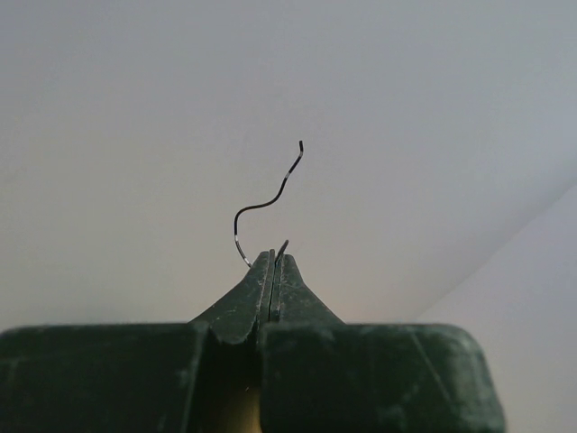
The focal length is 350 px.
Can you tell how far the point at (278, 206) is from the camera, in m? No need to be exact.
0.39 m.

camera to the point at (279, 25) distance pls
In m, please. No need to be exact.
0.26 m.

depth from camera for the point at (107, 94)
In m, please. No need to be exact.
0.24 m.

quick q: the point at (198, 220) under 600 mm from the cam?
Yes.

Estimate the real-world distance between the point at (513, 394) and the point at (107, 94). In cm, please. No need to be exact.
87 cm.

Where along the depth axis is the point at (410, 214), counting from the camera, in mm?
515 mm.

